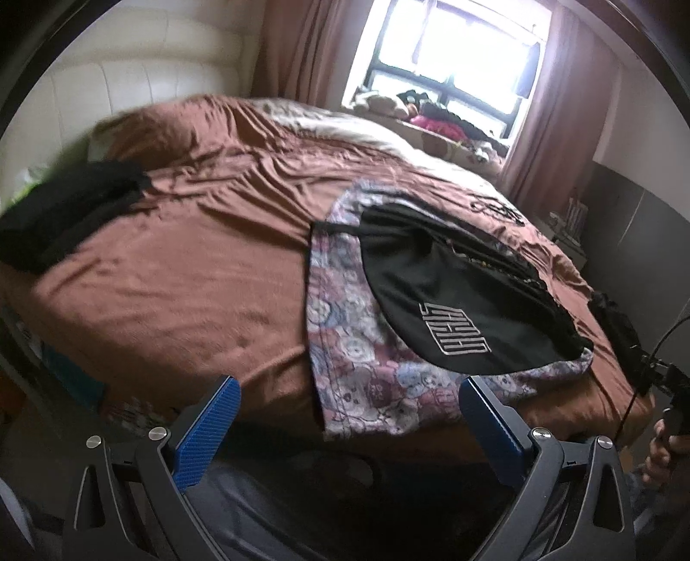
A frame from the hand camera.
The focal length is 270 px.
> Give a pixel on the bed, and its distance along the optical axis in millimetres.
[181, 276], 234 mm
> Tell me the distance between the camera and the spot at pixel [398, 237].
394 mm
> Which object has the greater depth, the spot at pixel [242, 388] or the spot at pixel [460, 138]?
the spot at pixel [460, 138]
